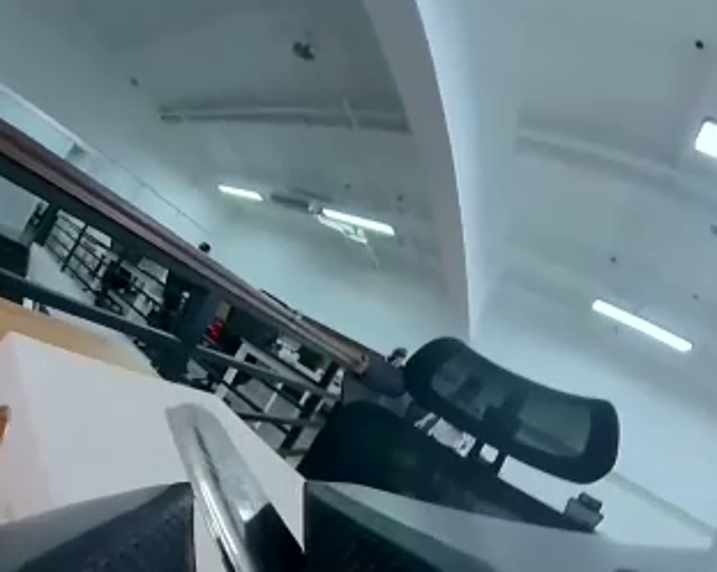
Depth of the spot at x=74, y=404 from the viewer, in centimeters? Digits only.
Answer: 15.6
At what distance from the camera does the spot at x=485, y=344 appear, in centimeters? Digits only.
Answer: 511.8
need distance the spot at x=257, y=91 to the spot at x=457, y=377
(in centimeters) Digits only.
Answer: 460.2
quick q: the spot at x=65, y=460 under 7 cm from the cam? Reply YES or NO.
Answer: NO
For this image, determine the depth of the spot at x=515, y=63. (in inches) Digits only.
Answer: 98.0
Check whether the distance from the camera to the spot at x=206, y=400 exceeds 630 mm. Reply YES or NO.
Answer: NO
